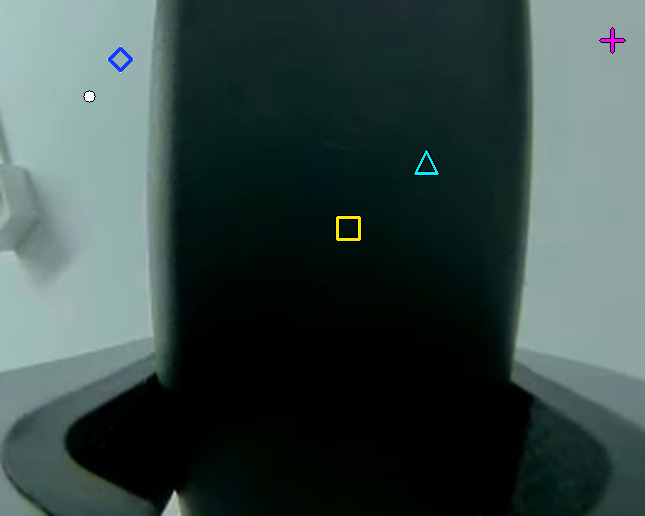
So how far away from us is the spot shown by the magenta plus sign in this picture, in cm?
22.2 centimetres
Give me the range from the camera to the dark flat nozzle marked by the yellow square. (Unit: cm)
5.8 centimetres
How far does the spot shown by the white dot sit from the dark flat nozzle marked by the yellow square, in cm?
46.2 centimetres
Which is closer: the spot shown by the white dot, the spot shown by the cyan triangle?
the spot shown by the cyan triangle
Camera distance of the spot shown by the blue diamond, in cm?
35.5 centimetres
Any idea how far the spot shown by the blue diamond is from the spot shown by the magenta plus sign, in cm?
50.8 centimetres
